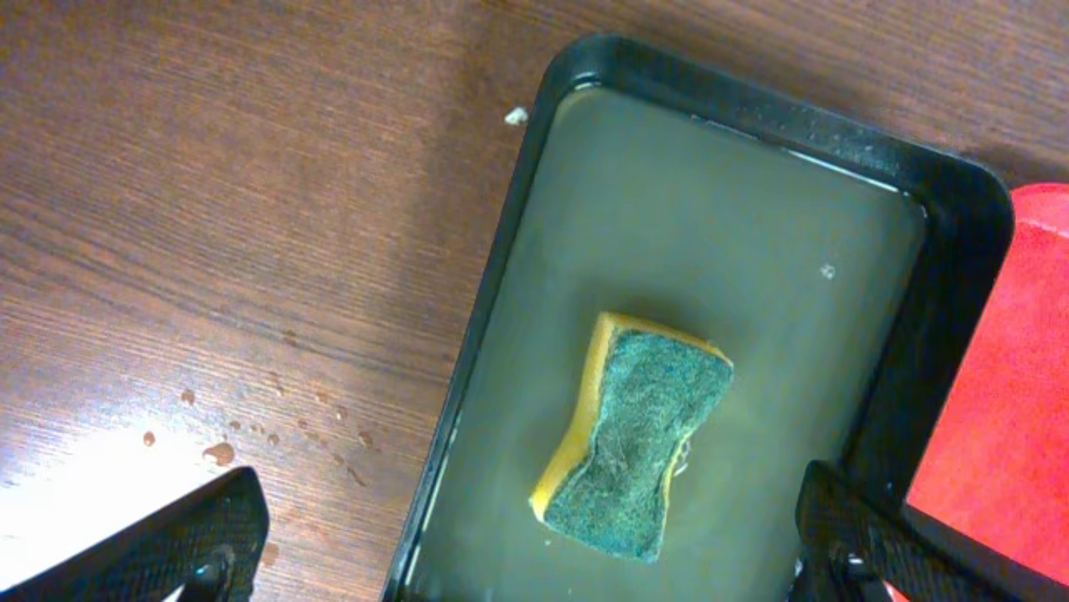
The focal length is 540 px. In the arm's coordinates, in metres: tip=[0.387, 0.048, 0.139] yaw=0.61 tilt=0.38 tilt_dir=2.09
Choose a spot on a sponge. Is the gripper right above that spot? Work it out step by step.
Sponge: at (643, 438)
Spot straight below the gripper: (521, 354)
Error right in the picture ≈ 0.050 m
Error up in the picture ≈ -0.030 m
Picture right, in the arm's axes = (cos(yaw), sin(yaw)) = (cos(0.61), sin(0.61)) = (0.820, 0.573)
Picture up, in the arm's axes = (-sin(yaw), cos(yaw)) = (-0.573, 0.820)
Move = error right · picture right + error up · picture up = 0.050 · (0.820, 0.573) + (-0.030) · (-0.573, 0.820) = (0.058, 0.004) m
New position = tip + move = (0.387, 0.048) + (0.058, 0.004) = (0.445, 0.052) m
Length of the move = √(0.058² + 0.004²) = 0.058 m
Lined up (within 0.02 m)? 0.058 ≥ 0.02, so no
